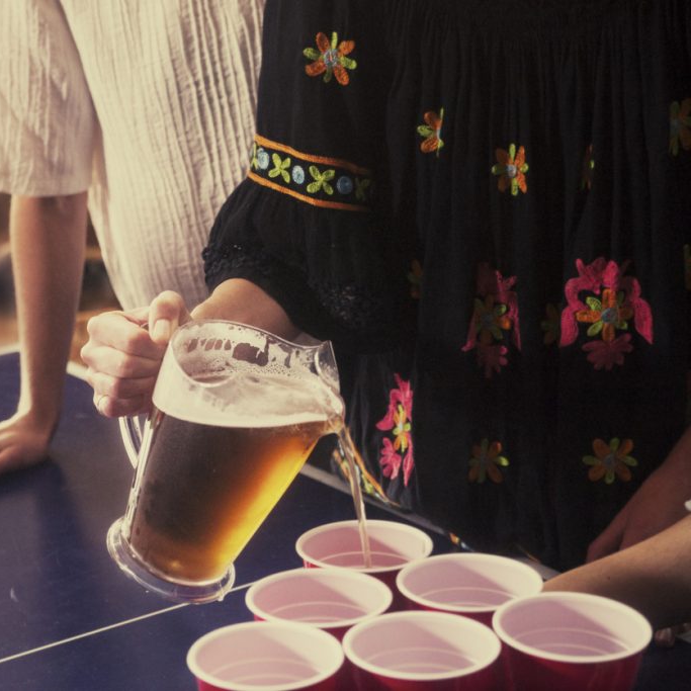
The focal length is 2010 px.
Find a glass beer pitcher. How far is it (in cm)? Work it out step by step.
Position in the image: (218, 452)
Edges: (147, 588), (277, 337)
Size in pixels = sqrt((277 - 147)^2 + (588 - 337)^2) = 283 px
Real size ≈ 19.0 cm
Distance from the camera = focal length * real size / size in pixels = 2010 * 19.0 / 283 = 134.9 cm
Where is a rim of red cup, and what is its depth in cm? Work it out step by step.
Position in the image: (576, 597)
Edges: (493, 621), (651, 632)
Size in pixels = sqrt((651 - 493)^2 + (632 - 621)^2) = 158 px
Real size ≈ 9.5 cm
Distance from the camera = focal length * real size / size in pixels = 2010 * 9.5 / 158 = 120.9 cm
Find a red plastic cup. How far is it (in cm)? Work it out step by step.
Position in the image: (318, 598)
Edges: (245, 598), (392, 599)
Size in pixels = sqrt((392 - 245)^2 + (599 - 598)^2) = 147 px
Real size ≈ 9.6 cm
Distance from the camera = focal length * real size / size in pixels = 2010 * 9.6 / 147 = 131.3 cm
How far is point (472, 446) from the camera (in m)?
1.678
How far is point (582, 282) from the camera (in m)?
1.591
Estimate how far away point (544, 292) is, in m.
1.619
